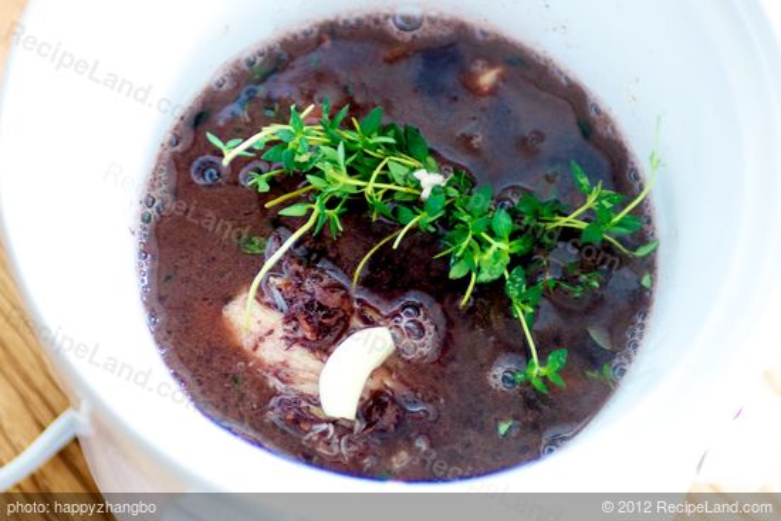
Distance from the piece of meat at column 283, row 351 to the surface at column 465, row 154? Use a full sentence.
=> The straight-line distance between the surface at column 465, row 154 and the piece of meat at column 283, row 351 is 89 millimeters.
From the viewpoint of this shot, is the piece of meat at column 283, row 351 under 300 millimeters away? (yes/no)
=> no
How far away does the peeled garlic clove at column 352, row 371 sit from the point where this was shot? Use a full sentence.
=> The image puts the peeled garlic clove at column 352, row 371 at a depth of 471 millimeters.
